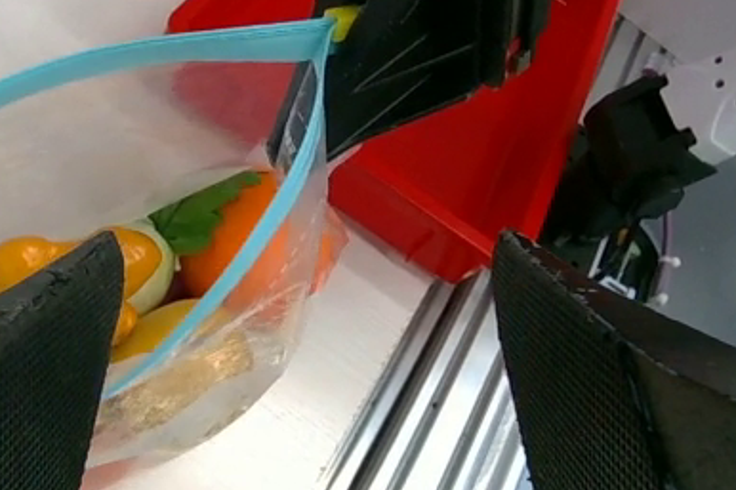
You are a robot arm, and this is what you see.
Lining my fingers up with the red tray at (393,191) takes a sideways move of 5.6 cm to the right.
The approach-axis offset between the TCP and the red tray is 21.7 cm.
